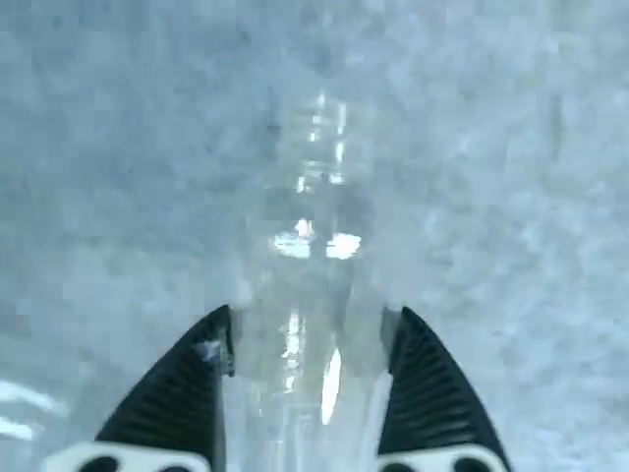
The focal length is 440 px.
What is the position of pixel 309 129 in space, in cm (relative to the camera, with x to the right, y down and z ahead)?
(-0.4, -2.5, 10.4)

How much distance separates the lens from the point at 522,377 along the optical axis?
0.479 ft

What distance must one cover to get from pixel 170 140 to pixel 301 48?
3.9 cm

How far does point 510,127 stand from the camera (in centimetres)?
10.1

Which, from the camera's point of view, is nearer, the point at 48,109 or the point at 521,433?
the point at 48,109

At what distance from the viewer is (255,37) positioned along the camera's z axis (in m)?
0.09

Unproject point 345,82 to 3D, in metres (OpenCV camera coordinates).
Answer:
(0.004, -0.034, 0.098)

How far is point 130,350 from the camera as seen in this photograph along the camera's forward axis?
153mm

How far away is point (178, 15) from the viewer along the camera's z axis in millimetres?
93

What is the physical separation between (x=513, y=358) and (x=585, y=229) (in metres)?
0.05

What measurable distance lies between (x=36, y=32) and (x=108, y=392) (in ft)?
0.42

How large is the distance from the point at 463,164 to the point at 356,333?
0.06m

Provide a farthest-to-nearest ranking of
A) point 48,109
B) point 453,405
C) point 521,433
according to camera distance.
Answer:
point 521,433, point 48,109, point 453,405

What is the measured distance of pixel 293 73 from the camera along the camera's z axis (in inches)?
3.85

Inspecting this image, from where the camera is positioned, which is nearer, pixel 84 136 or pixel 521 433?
pixel 84 136

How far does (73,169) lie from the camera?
11.5 centimetres

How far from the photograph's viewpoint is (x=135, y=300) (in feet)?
0.46

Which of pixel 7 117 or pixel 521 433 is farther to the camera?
pixel 521 433

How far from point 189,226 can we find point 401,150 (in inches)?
2.39

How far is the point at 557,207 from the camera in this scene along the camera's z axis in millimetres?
111

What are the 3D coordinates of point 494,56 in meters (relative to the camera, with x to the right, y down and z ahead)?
(0.035, -0.038, 0.093)

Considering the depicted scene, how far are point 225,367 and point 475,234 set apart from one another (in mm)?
71

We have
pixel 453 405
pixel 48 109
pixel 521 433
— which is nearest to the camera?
pixel 453 405
